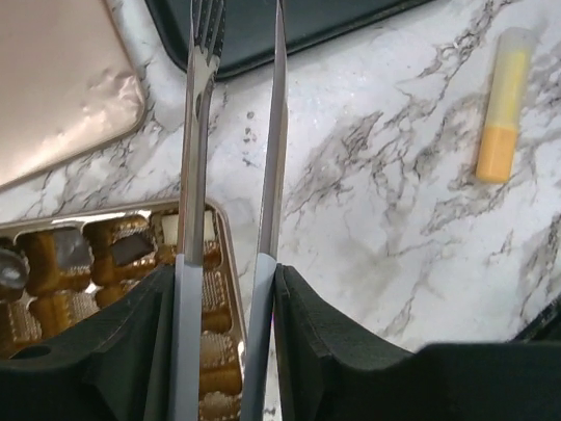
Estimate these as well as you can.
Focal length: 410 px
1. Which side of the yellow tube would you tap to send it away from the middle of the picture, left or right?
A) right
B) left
B) left
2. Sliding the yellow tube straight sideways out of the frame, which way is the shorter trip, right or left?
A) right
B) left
A) right
